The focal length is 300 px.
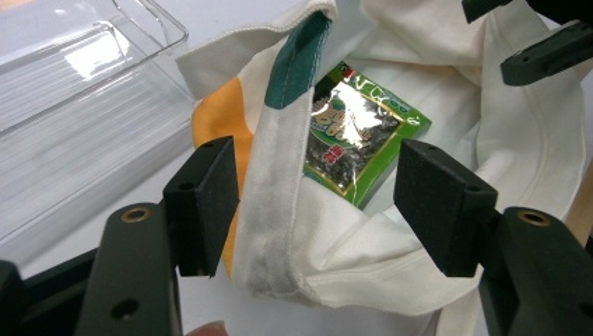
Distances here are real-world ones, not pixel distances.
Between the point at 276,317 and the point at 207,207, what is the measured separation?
14.0cm

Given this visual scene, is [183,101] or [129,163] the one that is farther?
[183,101]

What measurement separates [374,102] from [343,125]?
3.8 centimetres

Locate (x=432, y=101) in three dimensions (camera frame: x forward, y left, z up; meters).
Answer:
(0.304, -0.137, 0.067)

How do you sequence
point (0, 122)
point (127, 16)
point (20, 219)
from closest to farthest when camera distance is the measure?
point (20, 219)
point (0, 122)
point (127, 16)

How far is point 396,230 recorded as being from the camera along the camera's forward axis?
6.70 inches

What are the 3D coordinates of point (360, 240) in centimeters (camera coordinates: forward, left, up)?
(16.5, -3.5, -3.9)

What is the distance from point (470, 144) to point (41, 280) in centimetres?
30.4

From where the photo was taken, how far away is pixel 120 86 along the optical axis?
0.861 ft

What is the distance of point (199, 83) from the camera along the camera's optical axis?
161 mm

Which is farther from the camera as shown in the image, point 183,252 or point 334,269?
point 334,269

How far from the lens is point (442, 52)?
29.6cm

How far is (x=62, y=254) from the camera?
19.2 cm

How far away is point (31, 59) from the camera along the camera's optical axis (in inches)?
10.35

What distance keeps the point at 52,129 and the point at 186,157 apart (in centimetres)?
10.5

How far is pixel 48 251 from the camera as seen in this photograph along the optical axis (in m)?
0.19

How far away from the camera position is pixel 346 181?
0.735 feet

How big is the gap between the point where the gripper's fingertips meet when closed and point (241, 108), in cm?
9.4

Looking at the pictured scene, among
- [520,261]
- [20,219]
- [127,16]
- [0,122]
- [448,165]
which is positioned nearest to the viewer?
[520,261]

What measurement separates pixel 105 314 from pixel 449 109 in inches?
12.69

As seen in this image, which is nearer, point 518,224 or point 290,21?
point 518,224

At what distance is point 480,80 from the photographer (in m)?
0.31

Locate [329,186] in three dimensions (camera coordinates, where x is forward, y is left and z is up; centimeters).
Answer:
(21.9, -2.4, -1.3)

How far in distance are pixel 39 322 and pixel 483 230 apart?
0.334ft

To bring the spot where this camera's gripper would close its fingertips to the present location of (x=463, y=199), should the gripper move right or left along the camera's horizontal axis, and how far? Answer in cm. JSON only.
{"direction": "right", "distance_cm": 3.3}

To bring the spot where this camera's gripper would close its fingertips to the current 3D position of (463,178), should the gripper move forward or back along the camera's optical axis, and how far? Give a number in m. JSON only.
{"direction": "back", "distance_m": 0.032}

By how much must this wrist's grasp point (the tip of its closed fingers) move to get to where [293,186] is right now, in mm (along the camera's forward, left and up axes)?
(5, 11, 0)
